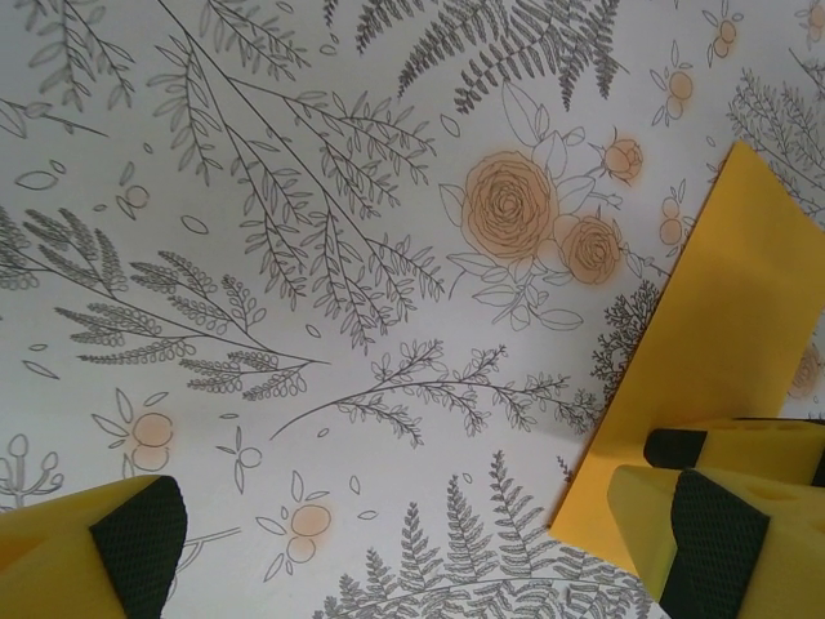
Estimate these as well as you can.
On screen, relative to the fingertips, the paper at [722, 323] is higher.
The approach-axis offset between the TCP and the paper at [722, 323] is 13.5 cm.
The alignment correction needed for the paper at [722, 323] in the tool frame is 13.8 cm to the right and 3.4 cm down.
